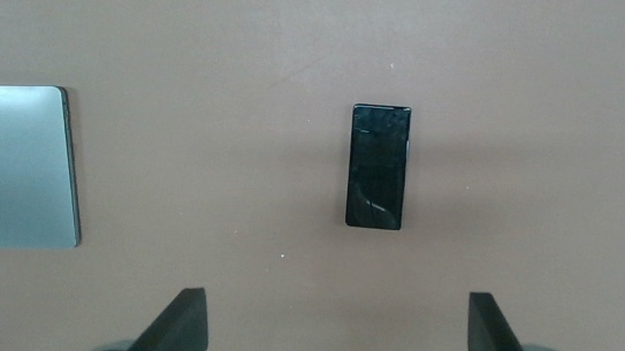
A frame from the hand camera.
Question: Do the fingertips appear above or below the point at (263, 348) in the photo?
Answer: above

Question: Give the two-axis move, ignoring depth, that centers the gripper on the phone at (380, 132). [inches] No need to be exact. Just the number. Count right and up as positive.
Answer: (1, 1)

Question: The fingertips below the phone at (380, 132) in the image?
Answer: yes

